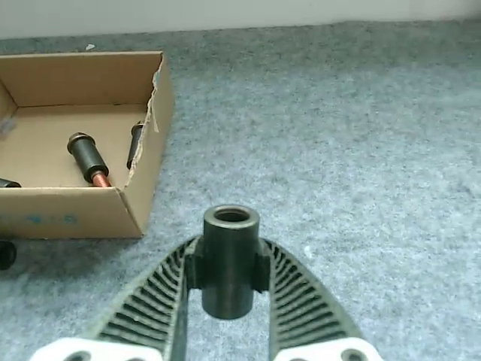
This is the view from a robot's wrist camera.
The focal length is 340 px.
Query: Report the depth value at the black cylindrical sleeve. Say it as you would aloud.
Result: Eleven centimetres
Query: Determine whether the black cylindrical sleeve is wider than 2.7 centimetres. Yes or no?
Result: No
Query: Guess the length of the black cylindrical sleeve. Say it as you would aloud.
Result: Four centimetres
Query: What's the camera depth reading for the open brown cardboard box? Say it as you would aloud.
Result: Twenty-one centimetres
